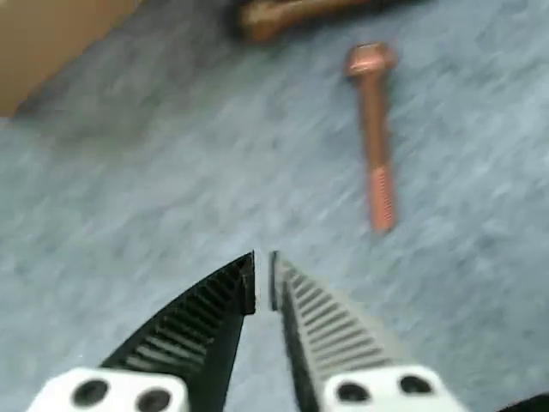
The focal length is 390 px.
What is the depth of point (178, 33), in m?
0.152
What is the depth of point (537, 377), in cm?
19.2
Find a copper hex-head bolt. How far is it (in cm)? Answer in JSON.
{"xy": [372, 59], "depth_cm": 13.8}
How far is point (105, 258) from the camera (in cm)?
18.3
